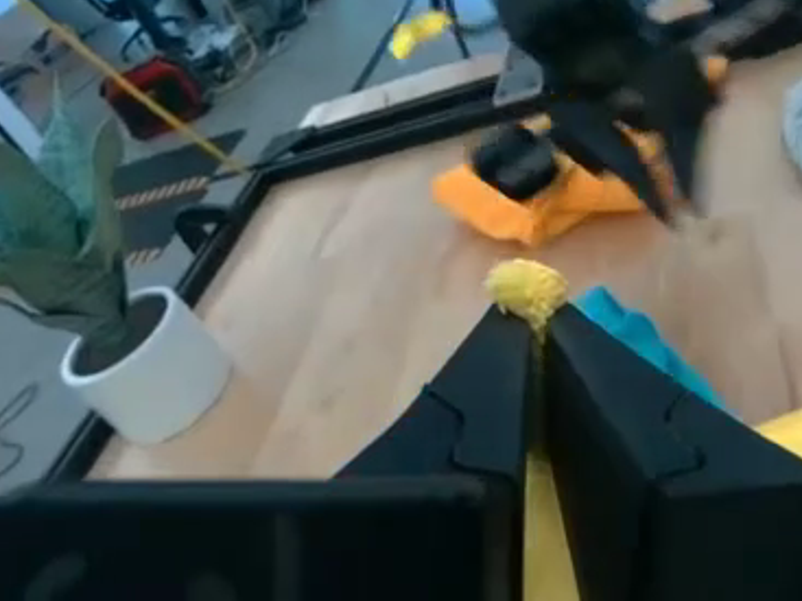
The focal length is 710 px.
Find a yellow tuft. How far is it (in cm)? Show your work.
Location: (523, 285)
Endpoints: (494, 269), (555, 307)
Apparent size = √((555 - 494)² + (307 - 269)²) = 72 px
True size ≈ 1.1 cm
Distance from the camera = focal length · true size / apparent size = 710 · 1.1 / 72 = 10.8 cm
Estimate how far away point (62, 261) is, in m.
0.452
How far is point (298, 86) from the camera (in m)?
3.973
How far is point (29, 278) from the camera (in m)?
0.448
